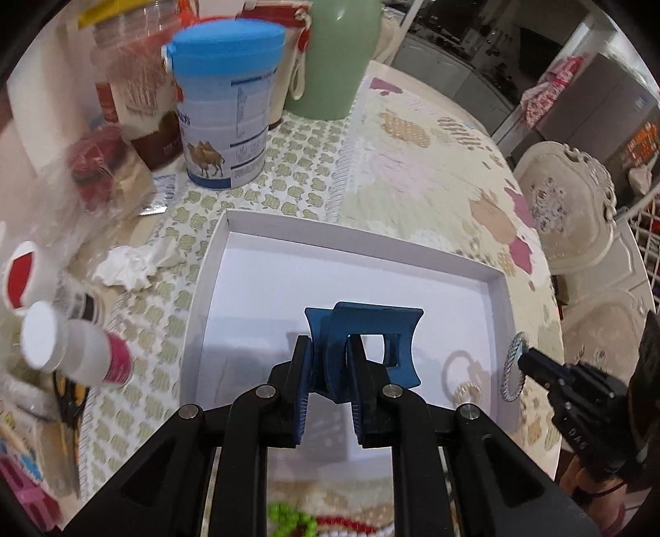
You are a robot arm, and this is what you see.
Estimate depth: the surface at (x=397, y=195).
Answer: Roughly 0.319 m.
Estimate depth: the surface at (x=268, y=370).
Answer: Roughly 0.195 m.
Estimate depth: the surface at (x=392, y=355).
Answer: Roughly 0.140 m.
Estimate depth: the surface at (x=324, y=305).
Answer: Roughly 0.231 m.
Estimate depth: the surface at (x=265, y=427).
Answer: Roughly 0.062 m.
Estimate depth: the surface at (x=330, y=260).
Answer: Roughly 0.250 m.
